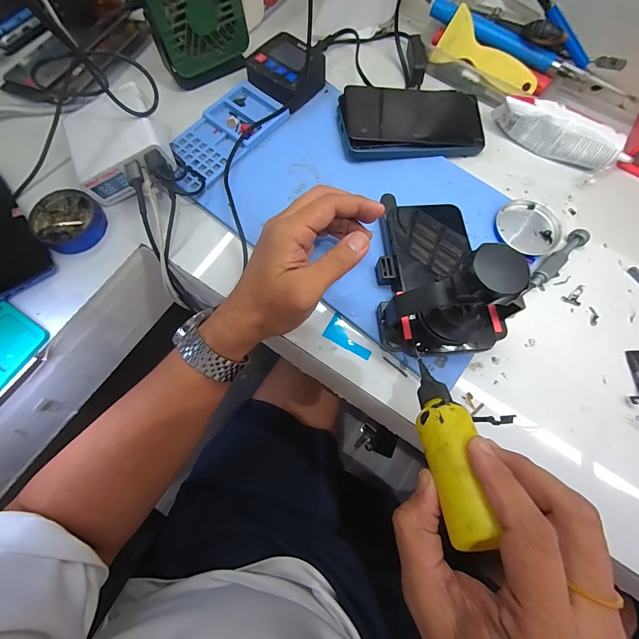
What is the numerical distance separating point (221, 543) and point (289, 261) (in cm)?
33.8

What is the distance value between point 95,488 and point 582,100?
689 millimetres

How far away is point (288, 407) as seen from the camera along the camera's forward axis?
0.46 meters

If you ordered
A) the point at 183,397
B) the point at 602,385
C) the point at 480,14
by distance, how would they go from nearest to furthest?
the point at 183,397 < the point at 602,385 < the point at 480,14

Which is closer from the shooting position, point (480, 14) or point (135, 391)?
point (135, 391)

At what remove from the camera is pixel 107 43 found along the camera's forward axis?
0.41 meters

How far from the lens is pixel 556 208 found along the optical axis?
0.36 m

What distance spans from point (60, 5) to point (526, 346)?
677 mm

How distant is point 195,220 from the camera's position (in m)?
0.34

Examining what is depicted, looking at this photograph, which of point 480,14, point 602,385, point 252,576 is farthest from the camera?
point 480,14

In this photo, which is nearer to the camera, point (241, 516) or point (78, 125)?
point (78, 125)

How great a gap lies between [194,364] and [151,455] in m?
0.09

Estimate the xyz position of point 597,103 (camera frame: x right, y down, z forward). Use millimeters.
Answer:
(361, -281, 422)

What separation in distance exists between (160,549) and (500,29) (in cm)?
69.8

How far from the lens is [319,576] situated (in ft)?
1.17

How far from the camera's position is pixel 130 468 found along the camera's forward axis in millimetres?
268

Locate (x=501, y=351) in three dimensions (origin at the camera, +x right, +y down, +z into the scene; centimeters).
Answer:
(17.2, 3.0, 30.6)

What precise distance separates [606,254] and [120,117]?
511 mm

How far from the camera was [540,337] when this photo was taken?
311mm

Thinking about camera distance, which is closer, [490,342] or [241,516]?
[490,342]

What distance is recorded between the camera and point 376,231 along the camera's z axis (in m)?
0.33

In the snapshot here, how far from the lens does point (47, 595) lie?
0.693ft

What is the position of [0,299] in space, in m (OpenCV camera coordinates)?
(-0.291, -0.019, 0.297)
